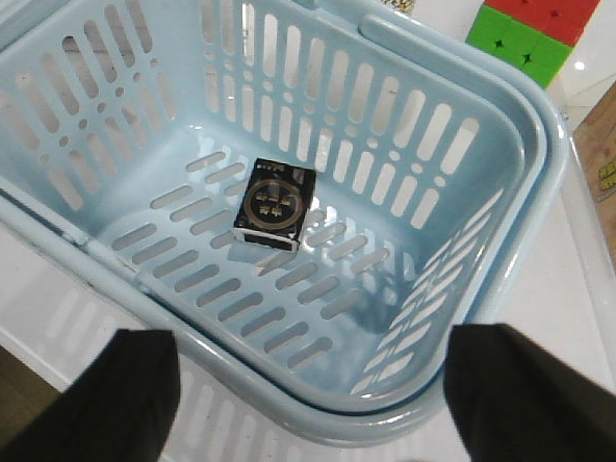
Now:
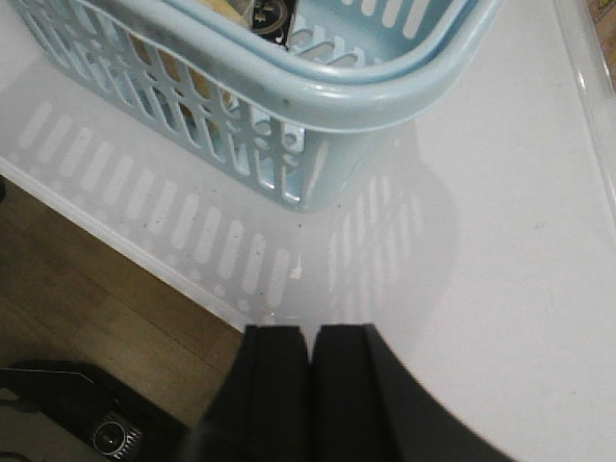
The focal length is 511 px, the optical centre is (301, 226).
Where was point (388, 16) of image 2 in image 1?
[397, 207]
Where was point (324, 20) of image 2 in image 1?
[336, 202]
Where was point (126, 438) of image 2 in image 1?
out of view
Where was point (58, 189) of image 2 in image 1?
hidden
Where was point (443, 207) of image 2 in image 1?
hidden
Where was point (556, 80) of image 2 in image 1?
[560, 260]
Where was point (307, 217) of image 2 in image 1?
hidden
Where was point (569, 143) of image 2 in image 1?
[576, 329]
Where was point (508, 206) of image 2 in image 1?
hidden
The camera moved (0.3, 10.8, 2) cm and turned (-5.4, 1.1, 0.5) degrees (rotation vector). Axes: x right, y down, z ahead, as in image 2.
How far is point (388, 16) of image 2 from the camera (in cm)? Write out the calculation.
Same point in image 1: (397, 207)
Lens distortion: small
With the camera's turn undone = (397, 207) rotated by (5.4, -1.1, -0.5) degrees = (387, 158)
Parallax in y = 158 - 16 = 142 px
Pixels from centre = 158 - 226 = -68 px
Depth = (focal length · move down - pixels from centre · move ahead) / parallax = (511 · 10.8 - (-68) · 2) / 142 = (5518.8 - (-136)) / 142 = 5654.8 / 142 = 39.8 cm
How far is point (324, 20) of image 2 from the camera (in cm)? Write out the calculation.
Same point in image 1: (336, 202)
Lens distortion: small
With the camera's turn undone = (336, 202) rotated by (5.4, -1.1, -0.5) degrees = (326, 153)
Parallax in y = 153 - 20 = 133 px
Pixels from centre = 153 - 226 = -73 px
Depth = (focal length · move down - pixels from centre · move ahead) / parallax = (511 · 10.8 - (-73) · 2) / 133 = (5518.8 - (-146)) / 133 = 5664.8 / 133 = 42.6 cm
